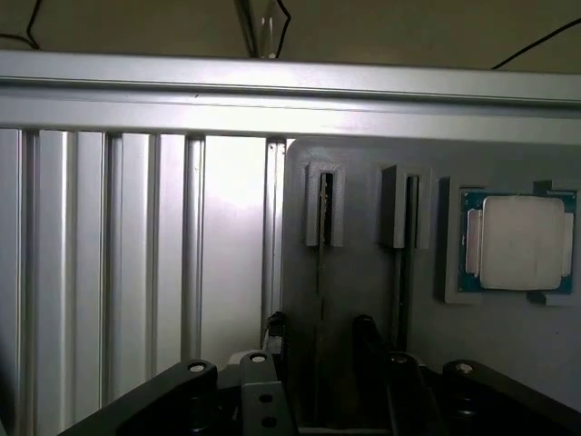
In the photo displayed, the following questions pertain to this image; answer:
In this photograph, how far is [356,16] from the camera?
1.040 meters

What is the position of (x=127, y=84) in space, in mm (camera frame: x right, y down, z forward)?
(-79, -67, 172)

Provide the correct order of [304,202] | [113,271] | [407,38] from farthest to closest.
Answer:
[407,38] → [113,271] → [304,202]

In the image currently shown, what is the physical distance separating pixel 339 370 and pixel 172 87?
159 mm

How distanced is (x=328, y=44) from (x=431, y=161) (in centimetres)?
99.5

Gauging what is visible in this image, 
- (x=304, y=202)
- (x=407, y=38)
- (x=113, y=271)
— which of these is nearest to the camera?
(x=304, y=202)

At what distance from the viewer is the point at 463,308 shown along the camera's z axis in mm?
171

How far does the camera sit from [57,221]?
0.172m

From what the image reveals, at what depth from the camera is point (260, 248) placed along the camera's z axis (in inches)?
6.95

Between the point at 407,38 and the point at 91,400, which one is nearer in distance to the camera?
the point at 91,400

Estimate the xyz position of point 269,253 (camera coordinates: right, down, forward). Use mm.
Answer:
(-10, 16, 178)

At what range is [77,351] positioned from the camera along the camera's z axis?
0.175m

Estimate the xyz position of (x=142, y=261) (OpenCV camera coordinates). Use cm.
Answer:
(-7.2, 1.9, 17.5)

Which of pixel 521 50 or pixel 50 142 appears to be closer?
pixel 50 142

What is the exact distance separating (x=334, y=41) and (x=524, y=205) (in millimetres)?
1024

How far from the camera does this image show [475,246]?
0.518 feet

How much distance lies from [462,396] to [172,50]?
44.49 inches

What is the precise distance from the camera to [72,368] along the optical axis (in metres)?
0.175

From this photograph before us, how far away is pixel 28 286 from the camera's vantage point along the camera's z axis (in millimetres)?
174

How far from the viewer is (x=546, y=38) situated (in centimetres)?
105.2

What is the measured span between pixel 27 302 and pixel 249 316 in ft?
0.359

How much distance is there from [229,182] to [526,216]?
137mm
